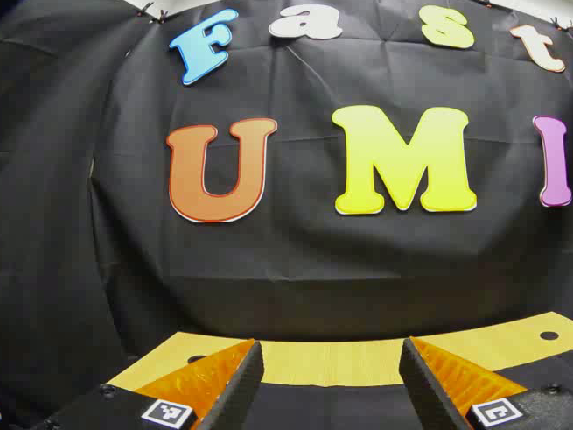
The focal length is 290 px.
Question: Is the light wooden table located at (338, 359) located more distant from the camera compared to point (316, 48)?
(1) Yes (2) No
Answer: 2

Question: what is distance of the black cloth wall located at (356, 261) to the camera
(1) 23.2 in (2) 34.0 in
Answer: 1

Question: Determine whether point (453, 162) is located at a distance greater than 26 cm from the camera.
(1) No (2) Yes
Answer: 2

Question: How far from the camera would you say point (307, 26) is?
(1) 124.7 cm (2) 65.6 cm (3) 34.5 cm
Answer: 2

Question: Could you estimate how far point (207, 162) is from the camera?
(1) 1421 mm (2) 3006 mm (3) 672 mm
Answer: 3

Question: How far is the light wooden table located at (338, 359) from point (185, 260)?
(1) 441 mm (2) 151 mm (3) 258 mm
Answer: 1

